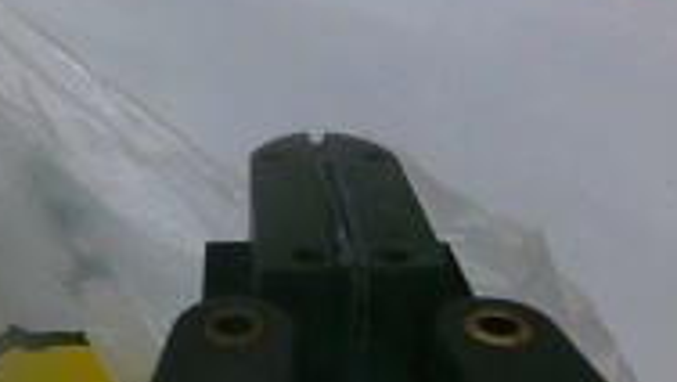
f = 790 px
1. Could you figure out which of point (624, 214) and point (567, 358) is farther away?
Point (624, 214)
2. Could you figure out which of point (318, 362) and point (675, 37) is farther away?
Point (675, 37)
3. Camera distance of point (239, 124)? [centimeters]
About 33.2 centimeters
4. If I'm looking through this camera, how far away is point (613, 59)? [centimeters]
About 32.7 centimeters
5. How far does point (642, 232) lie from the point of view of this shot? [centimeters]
About 30.2 centimeters
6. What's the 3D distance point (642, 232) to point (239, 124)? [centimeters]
About 16.2 centimeters
